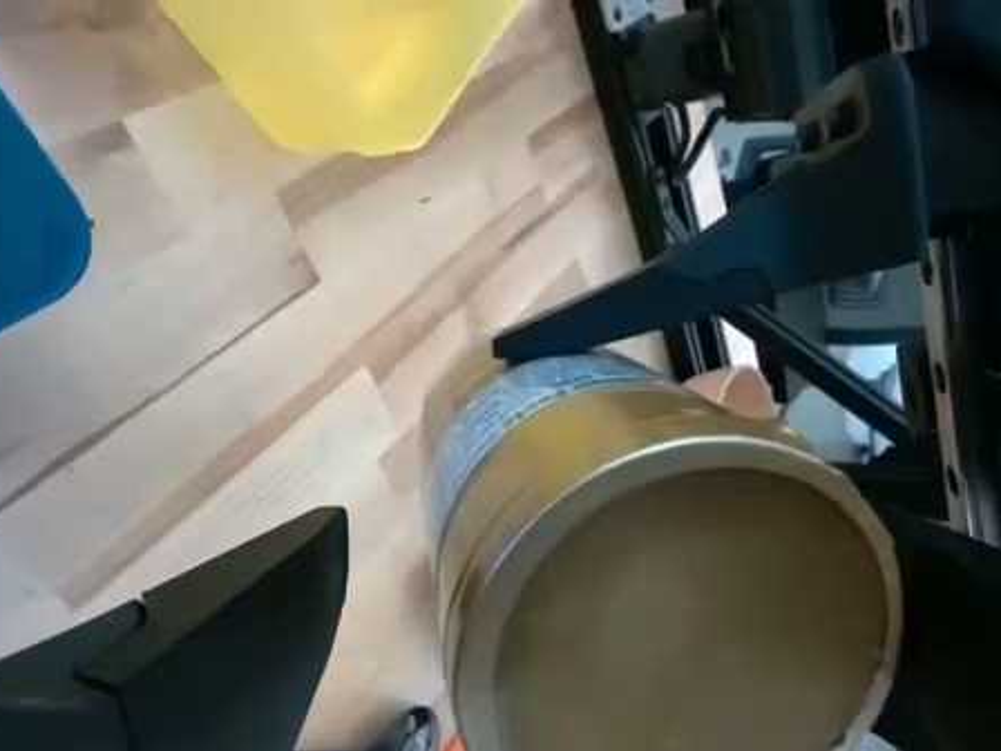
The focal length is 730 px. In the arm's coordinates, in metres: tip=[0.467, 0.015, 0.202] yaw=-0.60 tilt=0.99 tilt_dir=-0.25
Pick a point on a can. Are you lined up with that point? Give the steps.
Can: at (669, 584)
Spot straight below the gripper: (611, 535)
Gap right in the picture ≈ -0.011 m, ignoring height (the point only appears right of the landing spot because of the viewpoint)
Gap up in the picture ≈ -0.002 m
Picture right, in the arm's axes = (cos(yaw), sin(yaw)) = (cos(-0.60), sin(-0.60)) = (0.825, -0.565)
Picture up, in the arm's axes = (-sin(yaw), cos(yaw)) = (0.565, 0.825)
Move = gap right × picture right + gap up × picture up = -0.011 × (0.825, -0.565) + (-0.002) × (0.565, 0.825) = (-0.010, 0.005) m
Target = tip + move = (0.467, 0.015) + (-0.010, 0.005) = (0.457, 0.020) m
Distance to move = √((-0.010)² + 0.005²) = 0.011 m
Lined up (within 0.02 m)? 0.011 < 0.02, so yes
